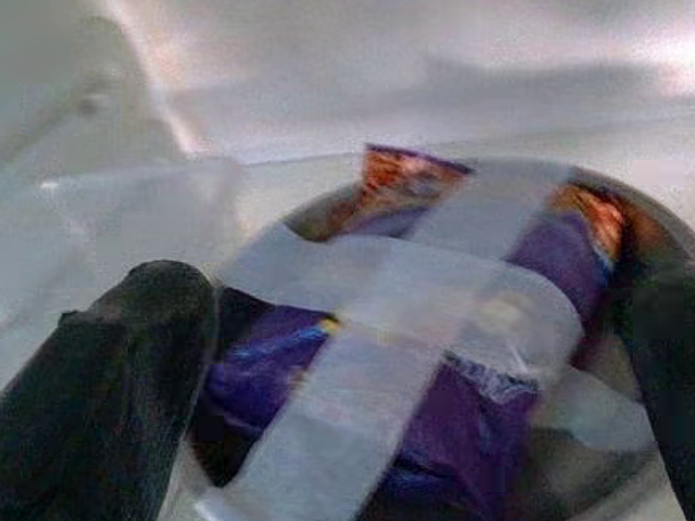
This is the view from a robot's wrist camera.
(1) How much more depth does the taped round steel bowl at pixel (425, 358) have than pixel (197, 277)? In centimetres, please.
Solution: 4.9
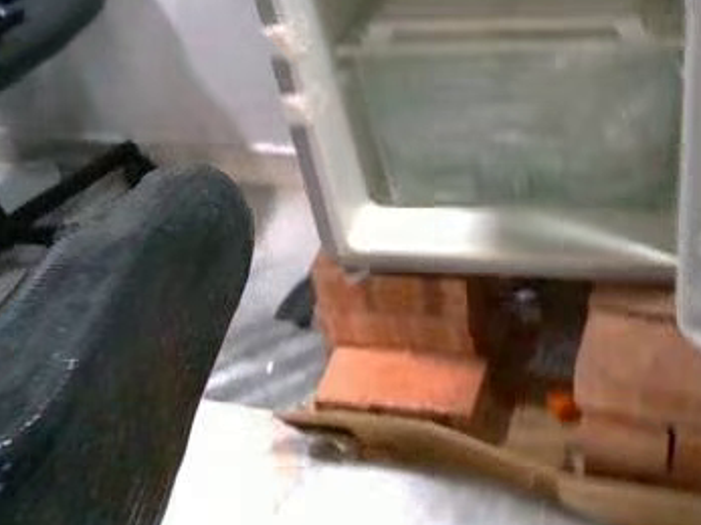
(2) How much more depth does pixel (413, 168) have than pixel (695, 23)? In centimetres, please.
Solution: 43.2
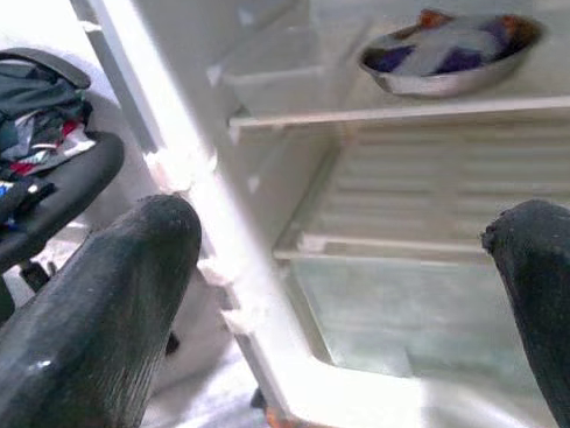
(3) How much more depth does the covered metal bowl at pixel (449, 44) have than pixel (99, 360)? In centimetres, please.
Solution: 34.5
